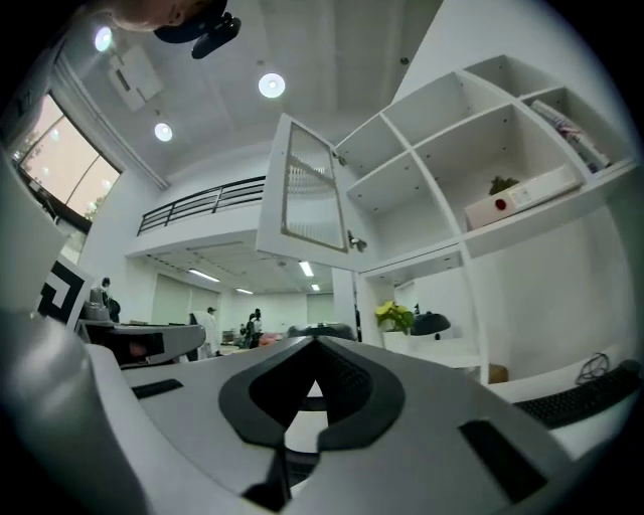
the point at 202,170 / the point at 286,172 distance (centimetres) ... 446.1
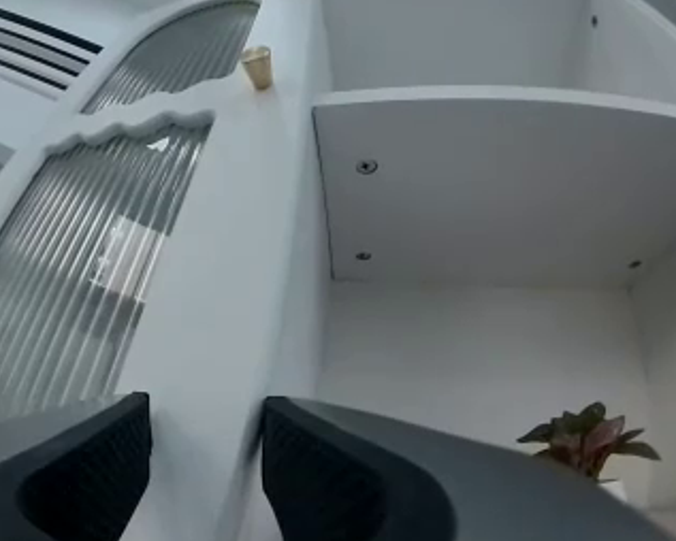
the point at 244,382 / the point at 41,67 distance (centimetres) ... 279.1
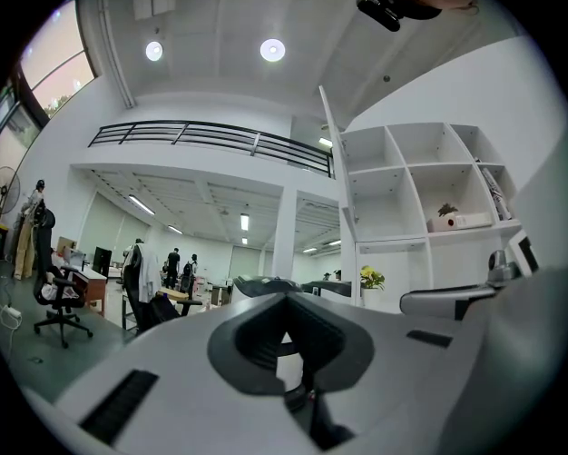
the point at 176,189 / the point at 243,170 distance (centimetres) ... 190.8
